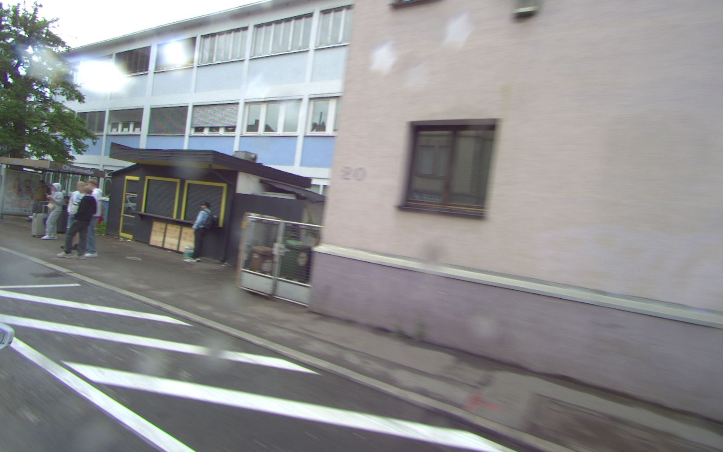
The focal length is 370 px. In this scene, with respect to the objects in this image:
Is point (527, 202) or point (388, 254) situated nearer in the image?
point (527, 202)

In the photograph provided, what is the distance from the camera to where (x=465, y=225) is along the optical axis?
17.7ft

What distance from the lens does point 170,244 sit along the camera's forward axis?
12.0 metres

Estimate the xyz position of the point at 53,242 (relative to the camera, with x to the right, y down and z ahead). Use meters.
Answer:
(-9.51, 0.20, 11.41)

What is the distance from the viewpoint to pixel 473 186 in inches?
379

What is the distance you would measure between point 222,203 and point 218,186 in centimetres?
57

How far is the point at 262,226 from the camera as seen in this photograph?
8499mm

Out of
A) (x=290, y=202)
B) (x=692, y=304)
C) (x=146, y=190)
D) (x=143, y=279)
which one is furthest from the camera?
(x=146, y=190)

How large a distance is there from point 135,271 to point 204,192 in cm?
366

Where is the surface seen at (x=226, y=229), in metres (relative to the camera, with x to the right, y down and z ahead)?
(-3.95, -0.18, 10.78)

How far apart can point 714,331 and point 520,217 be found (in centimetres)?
228

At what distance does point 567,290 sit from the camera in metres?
4.73

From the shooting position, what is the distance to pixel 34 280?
6686 millimetres

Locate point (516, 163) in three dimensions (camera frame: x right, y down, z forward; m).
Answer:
(2.09, -0.95, 5.07)

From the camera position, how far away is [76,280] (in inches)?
279

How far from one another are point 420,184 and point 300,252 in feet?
11.7

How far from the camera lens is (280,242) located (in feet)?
23.7

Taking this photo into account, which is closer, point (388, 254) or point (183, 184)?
point (388, 254)

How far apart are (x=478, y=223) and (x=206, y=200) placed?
898cm

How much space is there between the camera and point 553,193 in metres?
4.85

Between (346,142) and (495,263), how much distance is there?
10.4 feet

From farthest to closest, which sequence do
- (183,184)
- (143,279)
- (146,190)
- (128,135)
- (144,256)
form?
(128,135) > (146,190) > (183,184) > (144,256) > (143,279)
